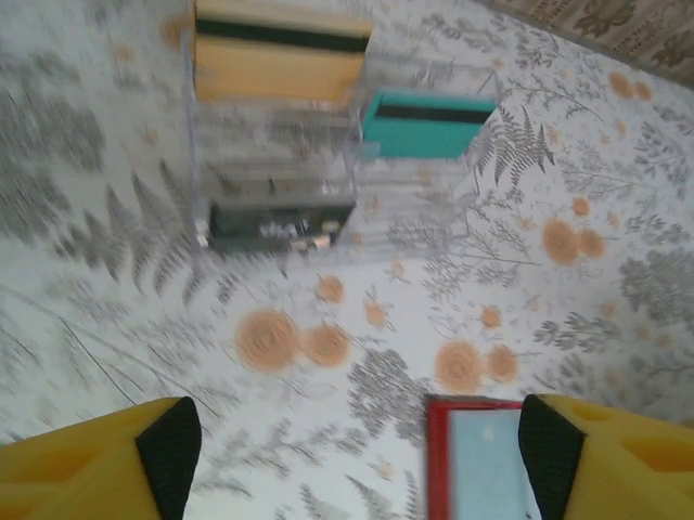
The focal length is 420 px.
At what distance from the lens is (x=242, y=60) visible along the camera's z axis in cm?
21.6

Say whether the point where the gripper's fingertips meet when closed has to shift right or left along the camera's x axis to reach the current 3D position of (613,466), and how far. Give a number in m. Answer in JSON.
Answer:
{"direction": "right", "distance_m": 0.037}

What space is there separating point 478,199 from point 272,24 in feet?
0.781

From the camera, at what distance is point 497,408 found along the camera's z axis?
0.315m

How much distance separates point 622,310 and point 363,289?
273 millimetres

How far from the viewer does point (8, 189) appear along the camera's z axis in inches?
9.72

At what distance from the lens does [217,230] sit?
0.250 m

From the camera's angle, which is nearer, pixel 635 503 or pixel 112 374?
pixel 635 503

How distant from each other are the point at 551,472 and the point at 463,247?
288 millimetres

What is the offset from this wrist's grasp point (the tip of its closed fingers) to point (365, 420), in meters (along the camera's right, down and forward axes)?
(0.008, 0.074, 0.191)

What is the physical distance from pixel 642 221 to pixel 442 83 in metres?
0.268

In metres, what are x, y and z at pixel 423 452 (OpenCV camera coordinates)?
(0.051, 0.133, 0.292)

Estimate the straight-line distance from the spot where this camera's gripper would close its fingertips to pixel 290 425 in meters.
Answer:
0.191

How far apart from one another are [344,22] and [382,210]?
147mm

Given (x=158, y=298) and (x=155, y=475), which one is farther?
(x=158, y=298)

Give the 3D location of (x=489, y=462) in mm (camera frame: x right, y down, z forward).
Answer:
(99, 143, 298)

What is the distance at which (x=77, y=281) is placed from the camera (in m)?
0.246

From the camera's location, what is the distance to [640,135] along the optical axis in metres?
0.503

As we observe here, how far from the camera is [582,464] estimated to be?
69 mm

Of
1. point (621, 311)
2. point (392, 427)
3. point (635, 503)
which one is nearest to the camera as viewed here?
point (635, 503)

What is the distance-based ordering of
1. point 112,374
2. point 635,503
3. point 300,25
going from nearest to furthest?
point 635,503
point 300,25
point 112,374

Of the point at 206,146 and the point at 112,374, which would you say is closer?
the point at 112,374

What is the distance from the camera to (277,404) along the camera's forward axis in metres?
0.267

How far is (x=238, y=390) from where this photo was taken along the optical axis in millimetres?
261

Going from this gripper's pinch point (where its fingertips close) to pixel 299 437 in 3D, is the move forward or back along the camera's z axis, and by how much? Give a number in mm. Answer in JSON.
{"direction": "forward", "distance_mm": 173}

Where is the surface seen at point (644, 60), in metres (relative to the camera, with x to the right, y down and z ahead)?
(0.395, -0.270, 0.562)

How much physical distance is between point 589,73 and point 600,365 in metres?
0.349
